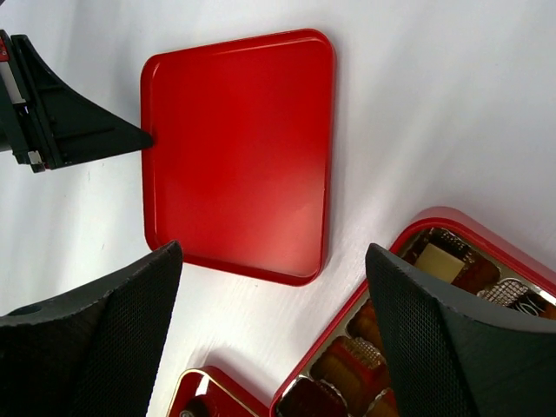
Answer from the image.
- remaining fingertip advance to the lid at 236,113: 15 cm
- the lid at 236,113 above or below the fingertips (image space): Above
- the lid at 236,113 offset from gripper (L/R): Left 3 cm
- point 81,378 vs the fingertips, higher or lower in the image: Lower
